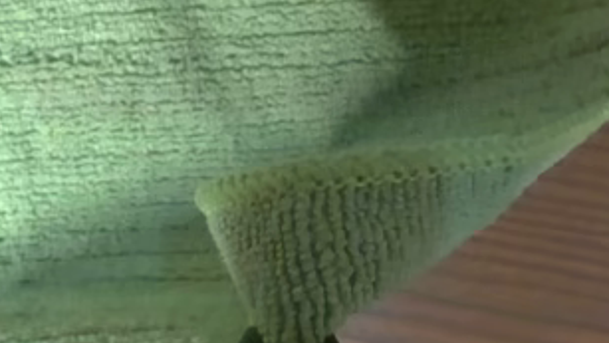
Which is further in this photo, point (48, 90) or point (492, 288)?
point (492, 288)

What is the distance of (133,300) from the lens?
17.4 centimetres

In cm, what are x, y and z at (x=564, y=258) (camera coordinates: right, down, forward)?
(7.1, 2.4, 17.9)

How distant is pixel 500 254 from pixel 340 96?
6.5 centimetres

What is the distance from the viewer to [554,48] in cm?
15.1

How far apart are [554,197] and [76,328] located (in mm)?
132

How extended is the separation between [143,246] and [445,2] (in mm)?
98

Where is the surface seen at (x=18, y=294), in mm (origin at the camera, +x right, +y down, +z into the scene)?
(-79, 34, 175)

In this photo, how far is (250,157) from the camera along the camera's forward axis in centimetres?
16.0

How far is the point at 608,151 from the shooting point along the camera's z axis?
167 millimetres

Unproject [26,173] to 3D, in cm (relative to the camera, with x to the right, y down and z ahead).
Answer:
(-7.1, 0.0, 16.3)

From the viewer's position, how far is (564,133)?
0.155m

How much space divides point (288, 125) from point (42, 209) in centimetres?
6.8

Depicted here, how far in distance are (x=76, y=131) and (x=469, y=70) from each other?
97mm

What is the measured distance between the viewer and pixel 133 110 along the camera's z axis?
0.515 feet

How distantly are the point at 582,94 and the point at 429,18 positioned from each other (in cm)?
4.0

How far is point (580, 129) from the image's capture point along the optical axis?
0.158m

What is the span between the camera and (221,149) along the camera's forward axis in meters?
0.160

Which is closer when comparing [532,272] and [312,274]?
[312,274]

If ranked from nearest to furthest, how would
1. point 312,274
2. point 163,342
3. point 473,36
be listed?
point 312,274
point 473,36
point 163,342

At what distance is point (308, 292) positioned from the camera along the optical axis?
0.293ft

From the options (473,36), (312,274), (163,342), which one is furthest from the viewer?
(163,342)

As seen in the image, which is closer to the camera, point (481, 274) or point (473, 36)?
point (473, 36)
